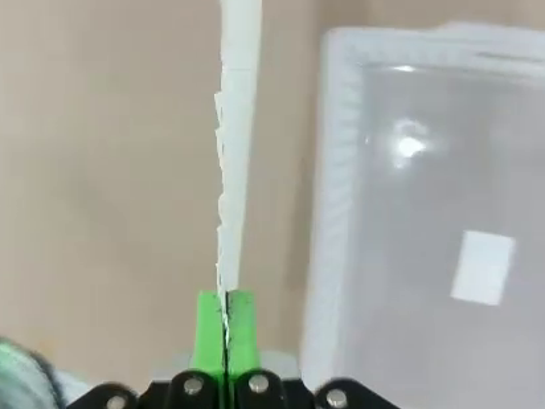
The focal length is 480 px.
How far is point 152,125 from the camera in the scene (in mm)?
379

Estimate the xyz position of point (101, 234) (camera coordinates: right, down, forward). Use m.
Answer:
(-0.154, 0.028, 0.417)

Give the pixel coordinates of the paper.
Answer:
(233,86)

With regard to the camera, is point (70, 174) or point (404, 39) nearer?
point (404, 39)

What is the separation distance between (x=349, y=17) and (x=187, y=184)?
0.585 feet

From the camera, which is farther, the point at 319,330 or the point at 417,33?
the point at 319,330

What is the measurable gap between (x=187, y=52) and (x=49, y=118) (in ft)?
0.52

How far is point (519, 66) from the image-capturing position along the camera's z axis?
254 millimetres

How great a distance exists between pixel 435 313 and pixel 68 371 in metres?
0.38

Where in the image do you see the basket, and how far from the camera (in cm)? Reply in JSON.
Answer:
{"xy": [341, 260], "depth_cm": 33.6}

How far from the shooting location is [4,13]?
41.3 centimetres

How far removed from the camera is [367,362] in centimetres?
35.3

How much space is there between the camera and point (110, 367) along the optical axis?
444mm

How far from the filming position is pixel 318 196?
0.34 m

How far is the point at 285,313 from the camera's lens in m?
0.37

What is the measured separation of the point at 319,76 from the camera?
1.079ft

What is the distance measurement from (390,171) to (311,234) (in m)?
0.07

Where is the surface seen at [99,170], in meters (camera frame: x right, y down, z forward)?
(-0.151, -0.030, 0.404)

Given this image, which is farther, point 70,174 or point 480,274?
point 70,174
